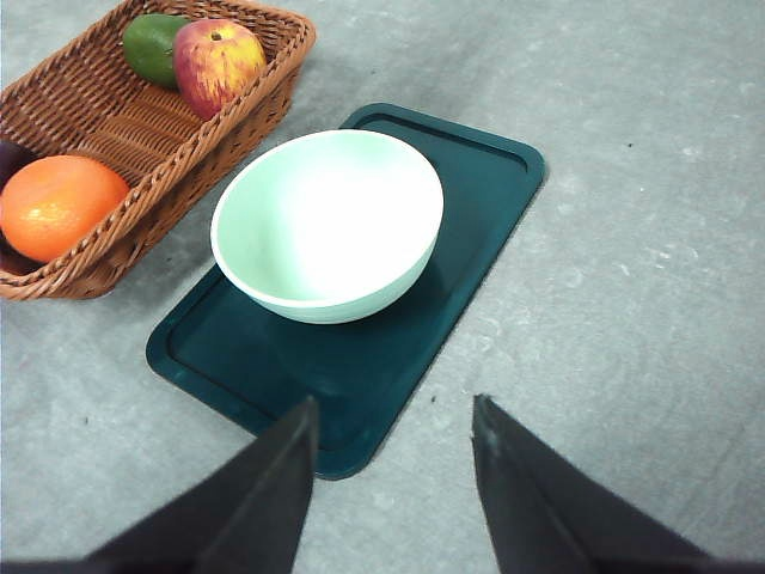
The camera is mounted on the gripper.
<question>Determine whether the green bowl is narrower than 80 mm.</question>
<answer>No.</answer>
<question>How far into the scene is the round orange fruit, counting from the camera? Roughly is fine.</question>
<answer>Its depth is about 334 mm.</answer>
